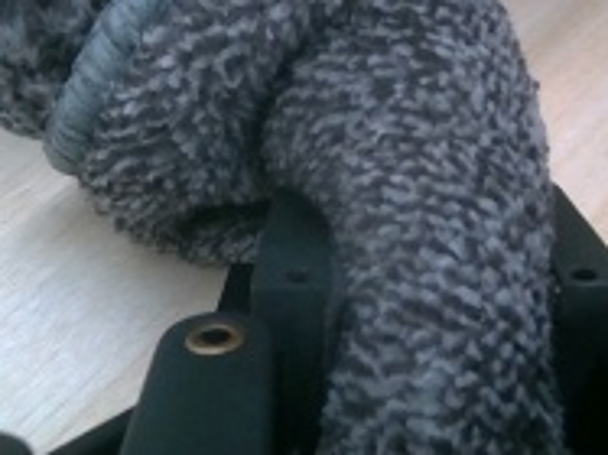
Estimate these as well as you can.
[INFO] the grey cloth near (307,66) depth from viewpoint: 74 millimetres
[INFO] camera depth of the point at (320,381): 67 millimetres
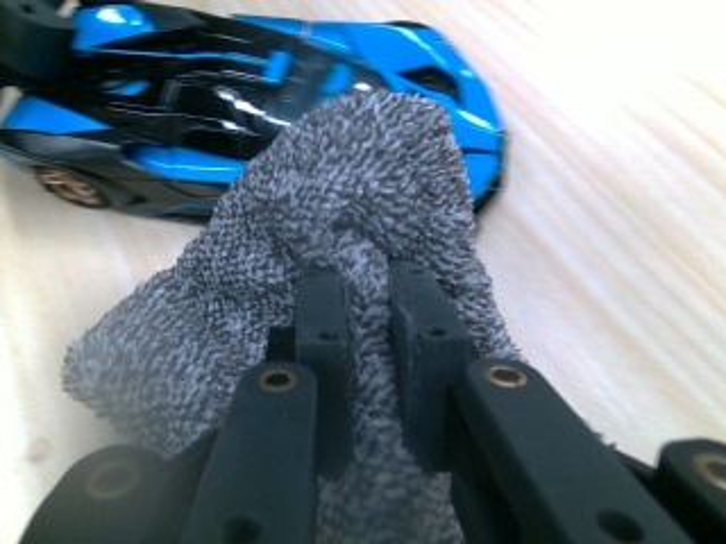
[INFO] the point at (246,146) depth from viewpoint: 125 millimetres
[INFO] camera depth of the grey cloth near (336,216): 87 millimetres
